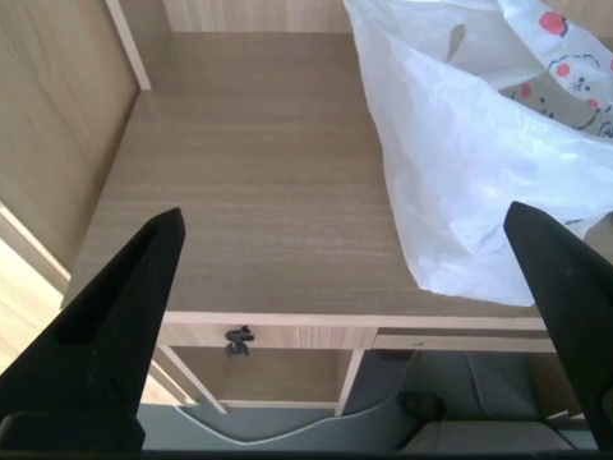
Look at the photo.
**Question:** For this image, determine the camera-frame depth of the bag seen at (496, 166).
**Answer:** ~29.9 centimetres.

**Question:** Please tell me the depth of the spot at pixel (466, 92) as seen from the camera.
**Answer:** ~28.9 centimetres.

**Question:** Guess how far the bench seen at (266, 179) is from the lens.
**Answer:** ~49.3 centimetres.

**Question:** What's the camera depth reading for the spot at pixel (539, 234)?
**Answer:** ~11.2 centimetres.

